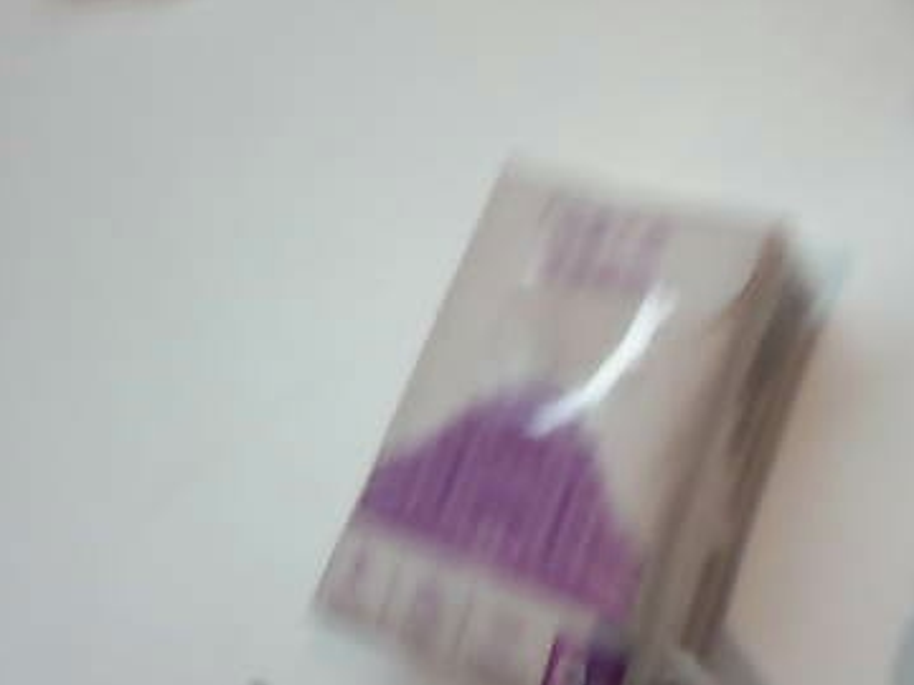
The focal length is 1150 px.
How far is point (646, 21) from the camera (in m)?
0.23
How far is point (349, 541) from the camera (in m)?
0.17
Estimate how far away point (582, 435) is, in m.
0.16
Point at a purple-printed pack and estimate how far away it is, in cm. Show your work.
Location: (544, 534)
Endpoints: (484, 679), (690, 212)
Size in the image = sqrt((690 - 484)^2 + (679 - 212)^2) = 510 px
True size ≈ 7.1 cm
Depth = focal length * true size / size in the image = 1150 * 7.1 / 510 = 16.0 cm
